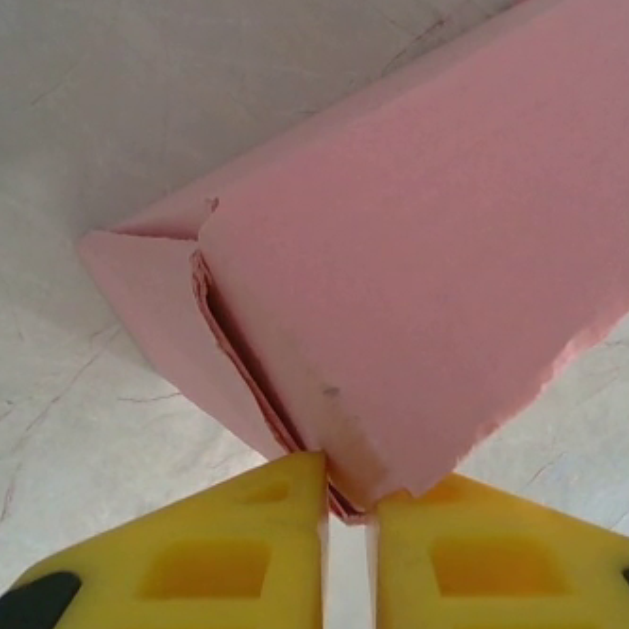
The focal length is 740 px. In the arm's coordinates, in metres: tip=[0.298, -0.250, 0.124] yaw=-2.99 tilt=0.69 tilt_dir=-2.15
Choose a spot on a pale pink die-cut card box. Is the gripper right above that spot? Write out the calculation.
Pale pink die-cut card box: at (365, 291)
Where the gripper would land: (147, 373)
Gap right in the picture ≈ -0.002 m
Gap up in the picture ≈ 0.026 m
Picture right, in the arm's axes = (cos(yaw), sin(yaw)) = (cos(-2.99), sin(-2.99)) = (-0.989, -0.151)
Picture up, in the arm's axes = (-sin(yaw), cos(yaw)) = (0.151, -0.989)
Move = gap right × picture right + gap up × picture up = -0.002 × (-0.989, -0.151) + 0.026 × (0.151, -0.989) = (0.006, -0.025) m
Goal = tip + move = (0.298, -0.250) + (0.006, -0.025) = (0.304, -0.275) m
Distance to move = √(0.006² + (-0.025)²) = 0.026 m
Lined up (within 0.02 m)? 0.026 ≥ 0.02, so no
